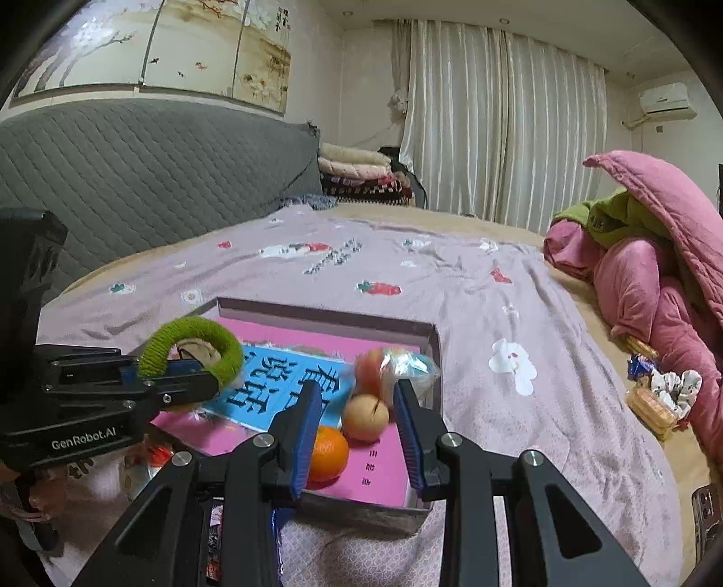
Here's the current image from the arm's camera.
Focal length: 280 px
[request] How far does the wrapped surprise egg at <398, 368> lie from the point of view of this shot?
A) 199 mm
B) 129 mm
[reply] A
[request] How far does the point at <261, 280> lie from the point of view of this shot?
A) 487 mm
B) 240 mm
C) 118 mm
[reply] A
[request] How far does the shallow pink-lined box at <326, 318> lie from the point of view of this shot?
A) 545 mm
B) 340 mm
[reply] B
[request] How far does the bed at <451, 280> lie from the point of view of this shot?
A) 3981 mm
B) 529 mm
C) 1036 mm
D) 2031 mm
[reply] B
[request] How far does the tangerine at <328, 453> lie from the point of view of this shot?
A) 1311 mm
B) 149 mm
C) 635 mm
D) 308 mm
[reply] B
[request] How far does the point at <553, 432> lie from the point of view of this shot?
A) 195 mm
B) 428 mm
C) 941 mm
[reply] A
